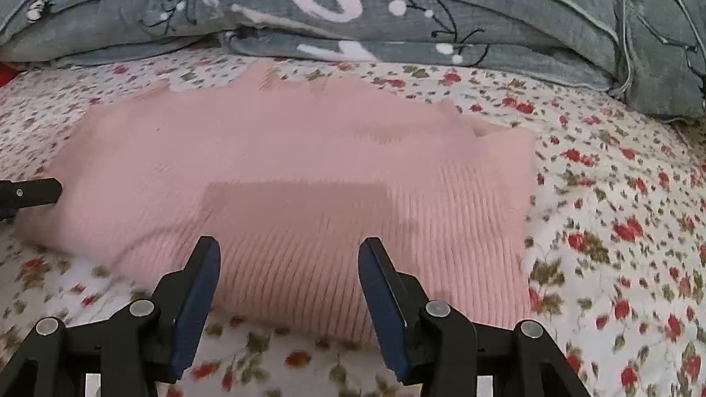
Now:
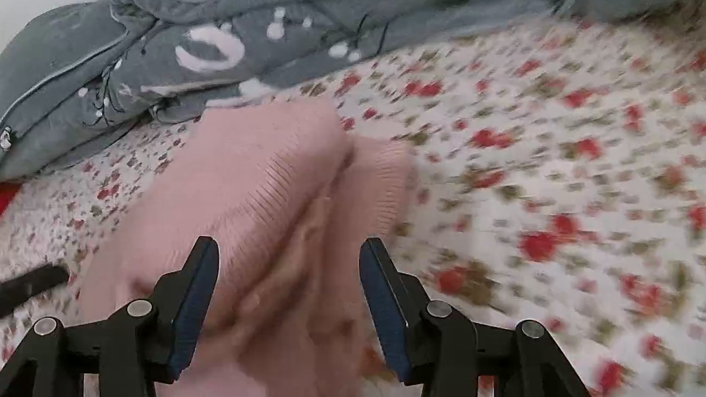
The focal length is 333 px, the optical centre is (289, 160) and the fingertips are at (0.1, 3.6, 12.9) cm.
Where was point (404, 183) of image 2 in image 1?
[533, 163]
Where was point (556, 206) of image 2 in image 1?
[628, 212]
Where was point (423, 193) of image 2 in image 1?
[542, 177]
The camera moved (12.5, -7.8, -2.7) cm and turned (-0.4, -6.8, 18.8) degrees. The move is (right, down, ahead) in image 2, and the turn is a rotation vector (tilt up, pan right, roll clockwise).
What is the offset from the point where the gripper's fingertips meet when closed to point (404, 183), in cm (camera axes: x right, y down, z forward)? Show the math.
In image 1: (533, 163)
Lens distortion: too large to triangulate
Depth by eye ≈ 20.6 cm
Right of the camera ≈ 7.4 cm
Down from the camera ≈ 1.5 cm
Offset = (right, down, depth) − fingertips = (7.4, 1.5, 20.6) − (0.1, 3.6, 12.9) = (7.3, -2.1, 7.7) cm
Between the fingers? no
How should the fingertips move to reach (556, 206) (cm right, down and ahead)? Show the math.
In image 1: (628, 212)
Lens distortion: too large to triangulate
Depth by eye ≈ 14.9 cm
Right of the camera ≈ 15.9 cm
Down from the camera ≈ 2.7 cm
Offset = (right, down, depth) − fingertips = (15.9, 2.7, 14.9) − (0.1, 3.6, 12.9) = (15.8, -0.9, 2.0) cm
Between the fingers? no
